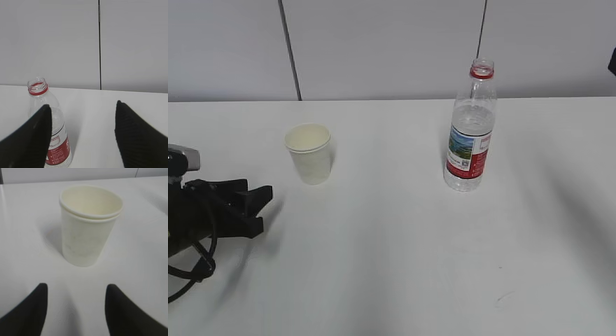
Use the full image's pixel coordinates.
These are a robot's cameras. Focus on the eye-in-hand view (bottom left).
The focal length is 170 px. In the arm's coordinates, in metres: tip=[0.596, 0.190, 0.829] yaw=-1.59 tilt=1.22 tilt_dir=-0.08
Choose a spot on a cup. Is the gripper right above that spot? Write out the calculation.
Cup: pixel (88, 228)
Going straight down, the gripper lands at: (66, 330)
Offset right in the picture ≈ 0.009 m
Offset up in the picture ≈ 0.072 m
Picture right, in the arm's axes = (cos(yaw), sin(yaw)) = (cos(-1.59), sin(-1.59)) = (-0.019, -1.000)
Picture up, in the arm's axes = (-sin(yaw), cos(yaw)) = (1.000, -0.019)
Move = offset right · picture right + offset up · picture up = 0.009 · (-0.019, -1.000) + 0.072 · (1.000, -0.019) = (0.072, -0.010) m
New position = tip + move = (0.596, 0.190) + (0.072, -0.010) = (0.668, 0.180) m
Distance to move = √(0.072² + (-0.010)²) = 0.073 m
Lined up (within 0.02 m)? 0.073 ≥ 0.02, so no
